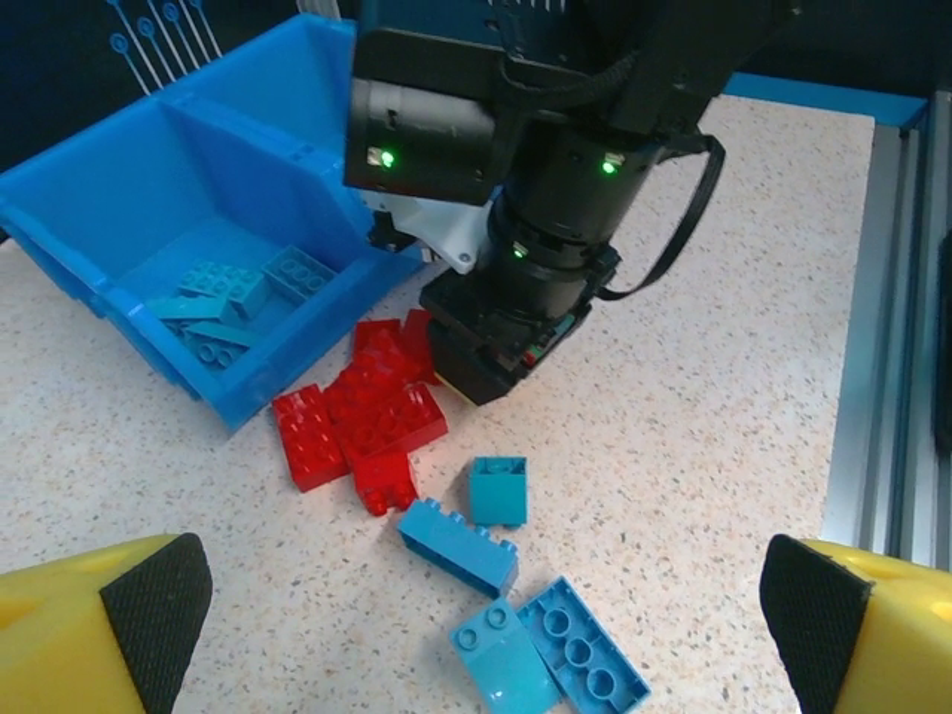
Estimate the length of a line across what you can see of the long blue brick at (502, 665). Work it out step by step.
Actual size ~ 3.1 cm
Endpoints: (474, 681), (534, 648)
Size in pixels = sqrt((534 - 474)**2 + (681 - 648)**2) = 68 px
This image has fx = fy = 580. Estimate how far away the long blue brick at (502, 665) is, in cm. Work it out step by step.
Depth = focal length * actual size / size in pixels = 580 * 3.1 / 68 = 26.4 cm
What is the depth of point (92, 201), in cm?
44.3
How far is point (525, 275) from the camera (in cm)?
26.8
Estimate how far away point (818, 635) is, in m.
0.079
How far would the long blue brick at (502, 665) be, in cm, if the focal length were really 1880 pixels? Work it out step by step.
Depth = focal length * actual size / size in pixels = 1880 * 3.1 / 68 = 85.7 cm
